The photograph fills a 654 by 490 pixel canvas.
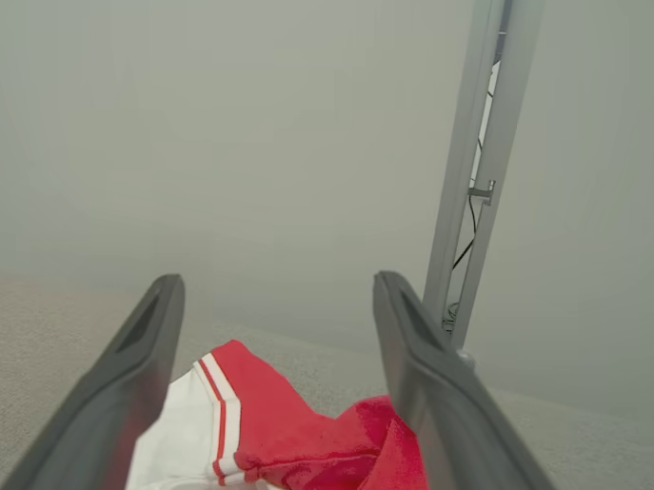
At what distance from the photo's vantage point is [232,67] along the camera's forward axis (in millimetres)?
650

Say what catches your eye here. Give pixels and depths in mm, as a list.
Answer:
- garment (273, 447): 243 mm

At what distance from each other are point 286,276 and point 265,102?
268mm

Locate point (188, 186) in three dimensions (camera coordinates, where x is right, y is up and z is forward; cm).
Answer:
(-21.9, 9.3, 72.7)

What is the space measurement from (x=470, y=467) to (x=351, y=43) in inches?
24.24

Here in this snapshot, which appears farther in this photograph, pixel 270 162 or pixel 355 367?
pixel 270 162

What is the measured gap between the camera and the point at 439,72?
0.601 m

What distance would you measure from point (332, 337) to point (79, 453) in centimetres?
70.6

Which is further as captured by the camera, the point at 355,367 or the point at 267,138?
the point at 267,138

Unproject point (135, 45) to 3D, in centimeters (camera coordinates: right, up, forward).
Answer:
(-28.8, 30.2, 66.4)

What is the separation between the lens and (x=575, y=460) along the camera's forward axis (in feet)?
1.176

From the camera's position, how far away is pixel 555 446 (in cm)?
37.0

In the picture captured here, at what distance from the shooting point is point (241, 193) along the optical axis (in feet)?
2.338

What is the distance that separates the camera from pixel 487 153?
626 mm

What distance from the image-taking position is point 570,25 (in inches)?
21.84

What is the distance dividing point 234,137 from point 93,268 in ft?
1.241

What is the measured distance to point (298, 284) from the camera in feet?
2.435

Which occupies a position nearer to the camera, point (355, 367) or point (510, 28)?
point (355, 367)
